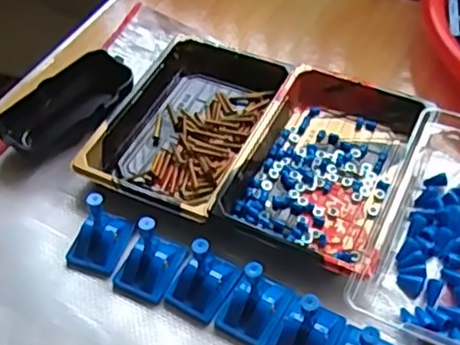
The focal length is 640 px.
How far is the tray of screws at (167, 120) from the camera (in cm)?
48.6
